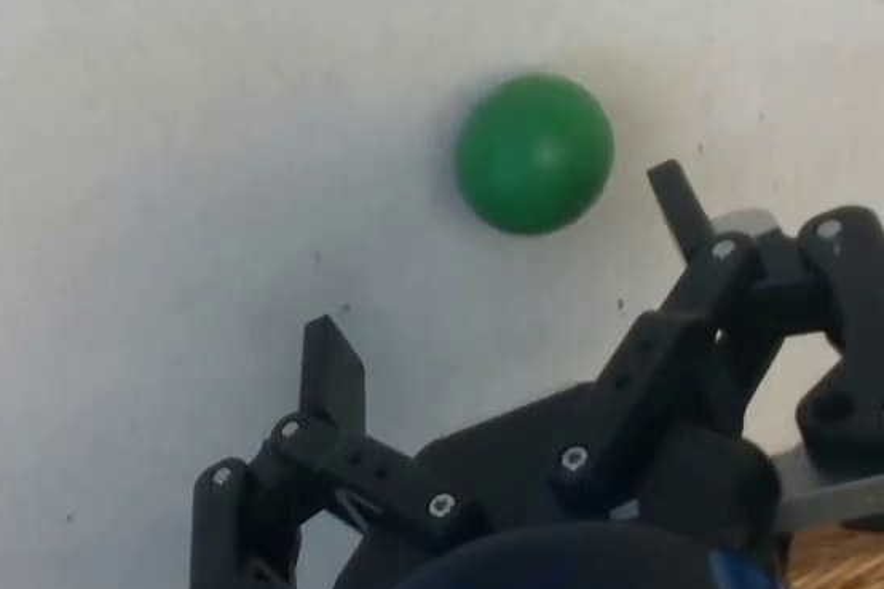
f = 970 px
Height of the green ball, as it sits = 4.3 centimetres
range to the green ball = 25.0 centimetres
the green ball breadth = 4.1 centimetres
